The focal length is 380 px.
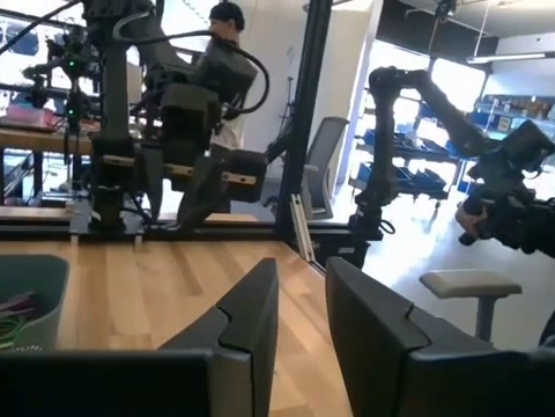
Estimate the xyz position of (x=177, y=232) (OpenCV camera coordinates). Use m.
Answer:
(-0.199, 0.047, 0.740)

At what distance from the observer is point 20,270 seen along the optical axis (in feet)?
1.33

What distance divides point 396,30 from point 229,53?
5164 mm

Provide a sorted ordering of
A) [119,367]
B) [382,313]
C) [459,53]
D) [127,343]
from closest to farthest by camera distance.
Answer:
[119,367] < [382,313] < [127,343] < [459,53]

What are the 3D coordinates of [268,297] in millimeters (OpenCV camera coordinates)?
(-2, 19, 79)

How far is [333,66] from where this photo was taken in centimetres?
474.5

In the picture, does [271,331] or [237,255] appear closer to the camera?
[271,331]

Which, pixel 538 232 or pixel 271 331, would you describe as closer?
pixel 271 331

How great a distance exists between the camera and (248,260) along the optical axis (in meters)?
0.71

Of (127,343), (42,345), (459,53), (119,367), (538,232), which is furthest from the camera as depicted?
(459,53)

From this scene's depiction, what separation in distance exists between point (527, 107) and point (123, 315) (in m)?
5.86

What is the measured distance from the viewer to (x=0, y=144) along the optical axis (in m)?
1.64

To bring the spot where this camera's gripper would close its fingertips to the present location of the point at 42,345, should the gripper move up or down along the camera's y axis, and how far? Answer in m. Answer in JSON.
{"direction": "down", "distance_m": 0.101}

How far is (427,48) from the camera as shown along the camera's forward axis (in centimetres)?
497.4

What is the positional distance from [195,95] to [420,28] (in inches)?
212.99

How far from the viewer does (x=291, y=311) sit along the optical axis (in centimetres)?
55.0

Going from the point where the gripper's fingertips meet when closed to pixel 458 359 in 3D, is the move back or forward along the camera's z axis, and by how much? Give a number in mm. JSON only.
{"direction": "back", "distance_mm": 64}

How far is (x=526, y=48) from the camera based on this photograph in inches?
192.62

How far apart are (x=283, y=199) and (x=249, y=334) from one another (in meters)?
0.75

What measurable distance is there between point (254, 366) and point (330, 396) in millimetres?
376

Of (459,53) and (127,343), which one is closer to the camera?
(127,343)

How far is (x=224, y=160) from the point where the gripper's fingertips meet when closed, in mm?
315

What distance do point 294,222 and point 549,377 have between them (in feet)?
2.51

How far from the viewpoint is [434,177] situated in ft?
16.94

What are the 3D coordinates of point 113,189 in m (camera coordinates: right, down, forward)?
(-0.294, -0.034, 0.664)

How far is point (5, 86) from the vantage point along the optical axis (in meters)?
3.28

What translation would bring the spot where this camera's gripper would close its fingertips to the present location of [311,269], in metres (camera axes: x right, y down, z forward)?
(0.056, 0.095, 0.605)
